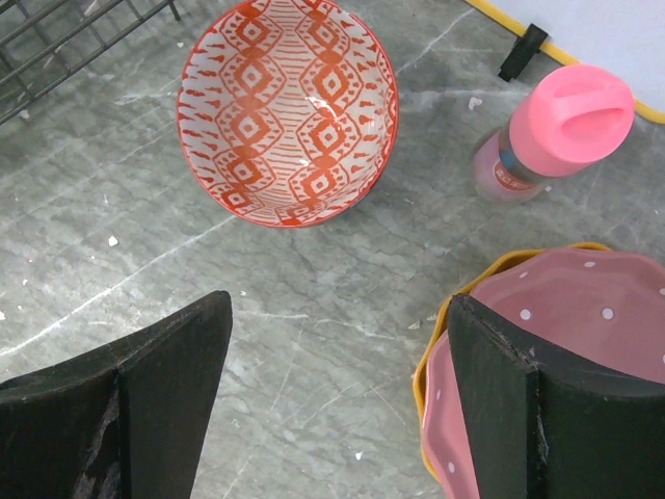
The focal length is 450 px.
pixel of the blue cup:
not visible
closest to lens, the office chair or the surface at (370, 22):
no office chair in view
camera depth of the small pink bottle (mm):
175
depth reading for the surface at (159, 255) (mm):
317
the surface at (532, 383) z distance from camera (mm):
77
